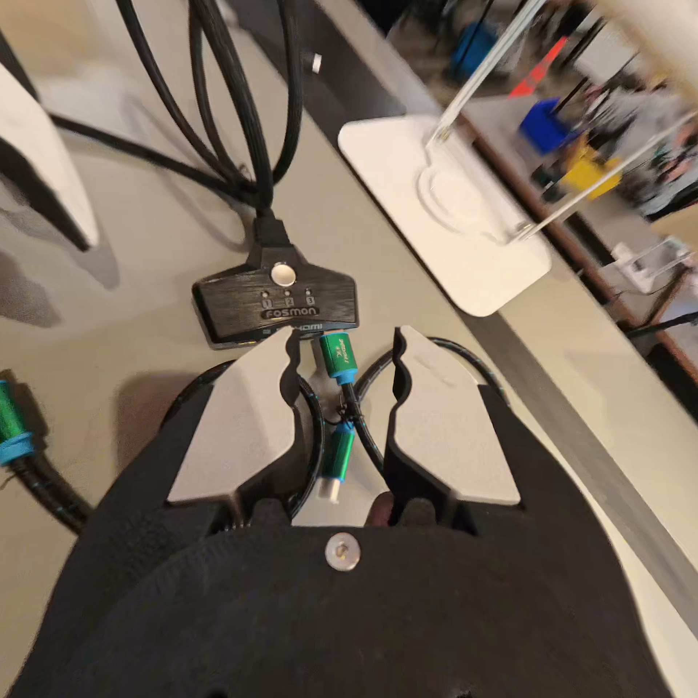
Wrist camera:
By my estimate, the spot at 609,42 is 168.5cm from the camera.
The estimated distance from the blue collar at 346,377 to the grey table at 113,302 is 13.9cm.
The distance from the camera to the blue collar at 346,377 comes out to 17.7cm.
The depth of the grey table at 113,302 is 16.5cm.
